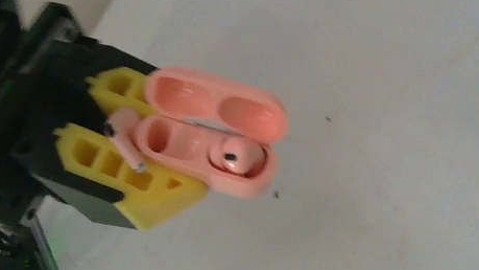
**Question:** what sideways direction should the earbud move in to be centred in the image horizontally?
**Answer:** Right.

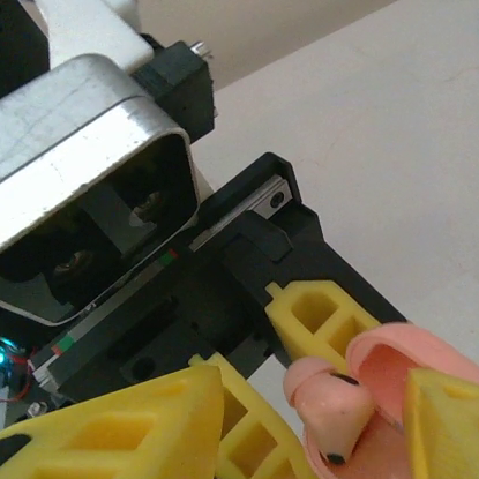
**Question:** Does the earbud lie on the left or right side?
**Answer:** Right.

